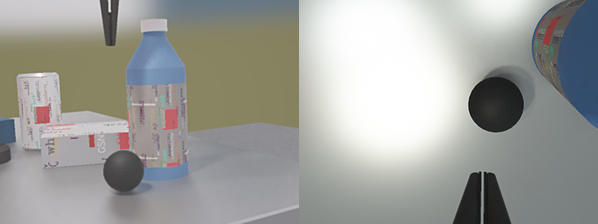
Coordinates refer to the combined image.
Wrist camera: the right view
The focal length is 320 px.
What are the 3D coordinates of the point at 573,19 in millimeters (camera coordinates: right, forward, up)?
(55, 136, 40)

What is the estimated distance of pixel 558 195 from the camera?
280 mm

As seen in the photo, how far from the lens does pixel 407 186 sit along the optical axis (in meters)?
0.298

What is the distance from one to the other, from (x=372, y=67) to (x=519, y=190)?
166mm

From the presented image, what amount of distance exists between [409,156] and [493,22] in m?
0.136

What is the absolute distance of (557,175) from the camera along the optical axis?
0.276m

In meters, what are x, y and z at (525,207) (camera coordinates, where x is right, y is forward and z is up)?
(0.071, 0.288, -0.088)

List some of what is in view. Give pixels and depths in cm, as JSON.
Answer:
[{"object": "ball", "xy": [496, 104], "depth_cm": 22.4}]

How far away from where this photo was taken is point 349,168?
300mm

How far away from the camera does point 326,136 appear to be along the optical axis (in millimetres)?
295

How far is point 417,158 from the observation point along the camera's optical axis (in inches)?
11.38

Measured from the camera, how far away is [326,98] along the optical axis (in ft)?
0.935

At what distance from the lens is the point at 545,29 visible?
19.7cm
